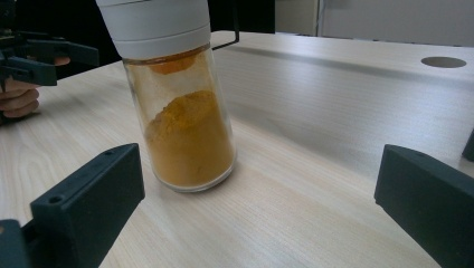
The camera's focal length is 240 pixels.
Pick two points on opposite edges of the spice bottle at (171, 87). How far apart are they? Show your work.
Actual size ~ 5.8 cm
Opposite edges: (134, 100), (215, 73)
Size in the image = sqrt((215 - 134)**2 + (100 - 73)**2) = 85 px
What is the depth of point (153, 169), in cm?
20.3
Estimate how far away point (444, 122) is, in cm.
24.7
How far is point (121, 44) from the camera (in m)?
0.141
